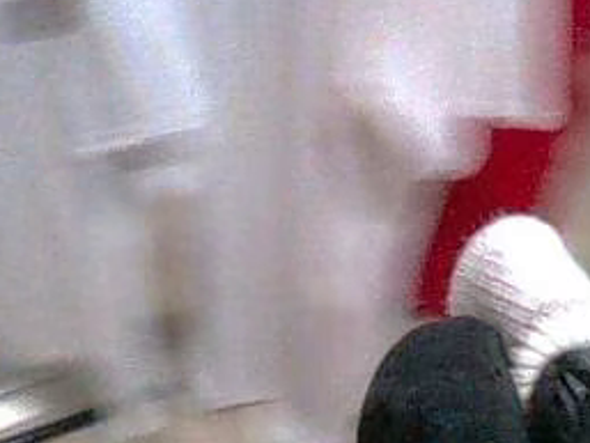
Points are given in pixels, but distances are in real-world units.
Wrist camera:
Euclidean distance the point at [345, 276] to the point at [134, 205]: 24.2 cm.
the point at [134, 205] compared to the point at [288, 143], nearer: The point at [134, 205].
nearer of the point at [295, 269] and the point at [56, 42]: The point at [56, 42].
